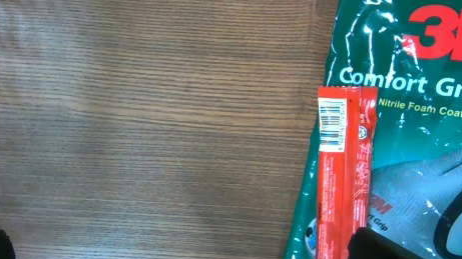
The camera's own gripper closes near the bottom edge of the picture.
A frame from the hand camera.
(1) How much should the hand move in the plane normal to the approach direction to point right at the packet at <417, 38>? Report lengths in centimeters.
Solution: 13.2 centimetres right and 4.0 centimetres up in the gripper's own frame.
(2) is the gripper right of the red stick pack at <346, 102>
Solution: No
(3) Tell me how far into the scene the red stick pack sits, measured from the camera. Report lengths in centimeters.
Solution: The depth is 19.1 centimetres.
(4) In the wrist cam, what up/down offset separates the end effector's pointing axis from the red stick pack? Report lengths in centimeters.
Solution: Estimate: 0.4 centimetres up.
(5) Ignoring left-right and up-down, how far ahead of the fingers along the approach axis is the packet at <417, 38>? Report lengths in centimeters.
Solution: Roughly 11.5 centimetres ahead of the tips.
